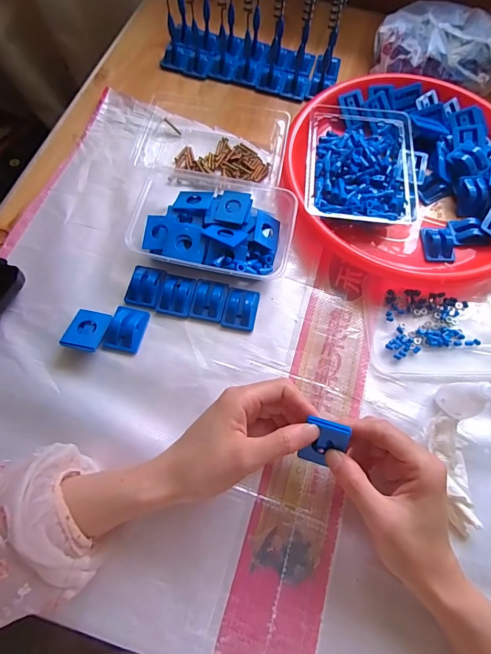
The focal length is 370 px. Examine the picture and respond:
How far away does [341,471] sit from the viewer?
0.919ft

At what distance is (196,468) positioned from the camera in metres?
0.271

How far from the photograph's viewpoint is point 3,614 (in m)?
0.251

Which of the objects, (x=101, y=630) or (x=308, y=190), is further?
(x=308, y=190)

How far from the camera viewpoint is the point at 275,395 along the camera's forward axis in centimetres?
30.0

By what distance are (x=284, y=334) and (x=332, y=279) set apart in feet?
0.280

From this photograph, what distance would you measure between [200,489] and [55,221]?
33.6 centimetres

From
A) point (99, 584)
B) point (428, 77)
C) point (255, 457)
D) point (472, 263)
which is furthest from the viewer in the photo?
point (428, 77)

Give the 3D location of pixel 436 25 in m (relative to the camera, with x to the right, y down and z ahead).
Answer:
(0.257, -0.406, 0.480)

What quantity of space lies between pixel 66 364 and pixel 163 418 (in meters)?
0.110

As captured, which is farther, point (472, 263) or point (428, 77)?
point (428, 77)

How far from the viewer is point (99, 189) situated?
444 millimetres

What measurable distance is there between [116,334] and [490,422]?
0.374m

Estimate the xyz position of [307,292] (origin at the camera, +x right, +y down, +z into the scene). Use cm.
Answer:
(6.8, -3.9, 40.2)

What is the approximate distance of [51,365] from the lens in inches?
14.58

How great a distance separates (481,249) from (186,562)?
1.448 feet

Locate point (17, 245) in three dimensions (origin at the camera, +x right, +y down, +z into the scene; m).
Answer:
(-0.246, -0.089, 0.410)

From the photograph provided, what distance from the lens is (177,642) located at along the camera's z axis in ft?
0.972

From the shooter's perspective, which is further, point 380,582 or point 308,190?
point 308,190

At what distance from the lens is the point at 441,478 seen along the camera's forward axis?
0.268m

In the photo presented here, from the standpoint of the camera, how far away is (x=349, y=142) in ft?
1.452

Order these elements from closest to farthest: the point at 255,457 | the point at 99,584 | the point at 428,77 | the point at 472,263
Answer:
1. the point at 255,457
2. the point at 99,584
3. the point at 472,263
4. the point at 428,77

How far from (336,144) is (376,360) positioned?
0.890 feet
